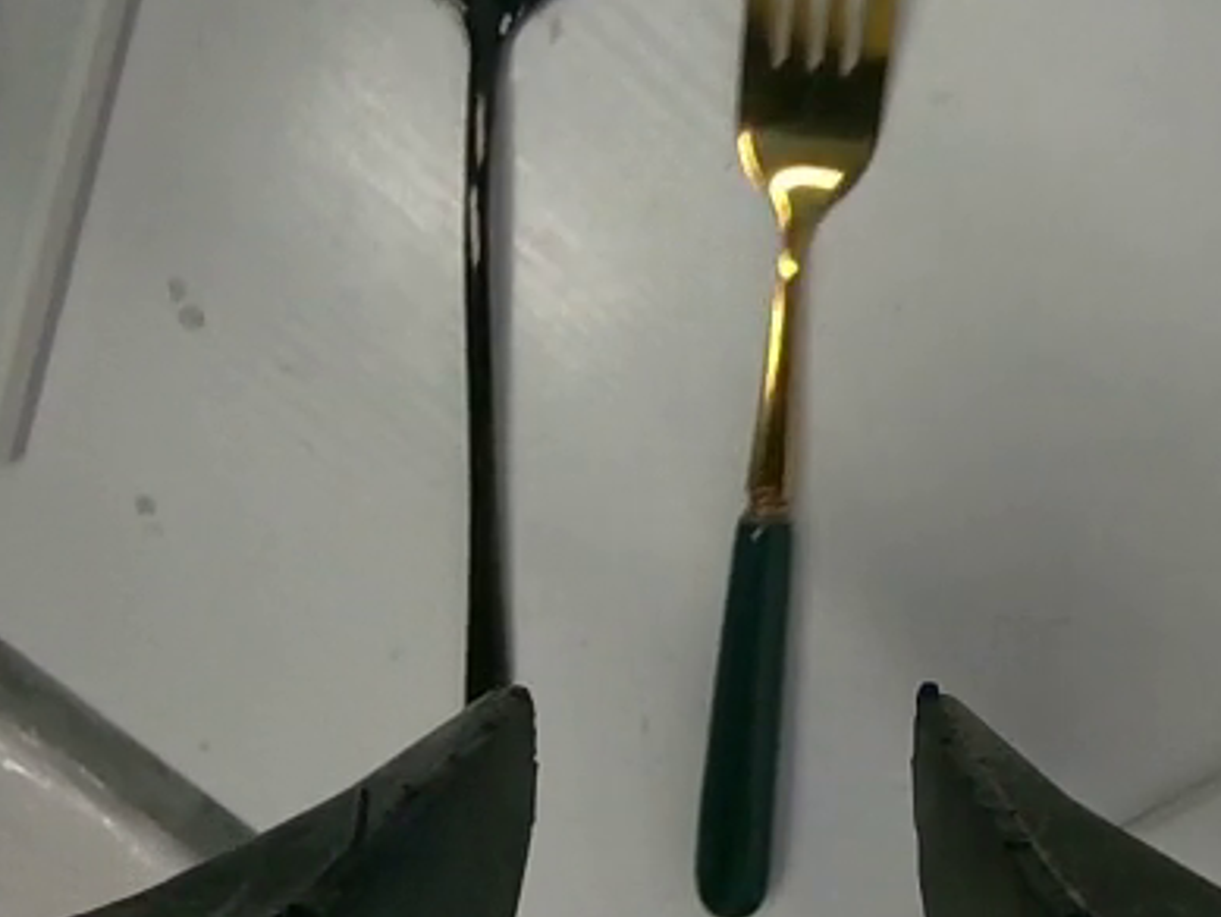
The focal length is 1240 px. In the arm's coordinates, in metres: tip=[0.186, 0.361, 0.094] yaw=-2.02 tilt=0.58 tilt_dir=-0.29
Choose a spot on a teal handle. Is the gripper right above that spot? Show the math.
Teal handle: at (742, 764)
Going straight down, the gripper lands at: (783, 537)
Error right in the picture ≈ -0.008 m
Error up in the picture ≈ -0.045 m
Picture right, in the arm's axes = (cos(yaw), sin(yaw)) = (cos(-2.02), sin(-2.02)) = (-0.434, -0.901)
Picture up, in the arm's axes = (-sin(yaw), cos(yaw)) = (0.901, -0.434)
Move = error right · picture right + error up · picture up = -0.008 · (-0.434, -0.901) + (-0.045) · (0.901, -0.434) = (-0.037, 0.027) m
New position = tip + move = (0.186, 0.361) + (-0.037, 0.027) = (0.149, 0.388) m
Distance to move = √((-0.037)² + 0.027²) = 0.046 m
Lined up (within 0.02 m)? 0.046 ≥ 0.02, so no
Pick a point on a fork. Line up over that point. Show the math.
Fork: at (811, 73)
Going straight down, the gripper lands at: (783, 537)
Error right in the picture ≈ 0.004 m
Error up in the picture ≈ 0.079 m
Picture right, in the arm's axes = (cos(yaw), sin(yaw)) = (cos(-2.02), sin(-2.02)) = (-0.434, -0.901)
Picture up, in the arm's axes = (-sin(yaw), cos(yaw)) = (0.901, -0.434)
Move = error right · picture right + error up · picture up = 0.004 · (-0.434, -0.901) + 0.079 · (0.901, -0.434) = (0.069, -0.038) m
New position = tip + move = (0.186, 0.361) + (0.069, -0.038) = (0.255, 0.323) m
Distance to move = √(0.069² + (-0.038)²) = 0.079 m
Already lined up (within 0.02 m)? 0.079 ≥ 0.02, so no
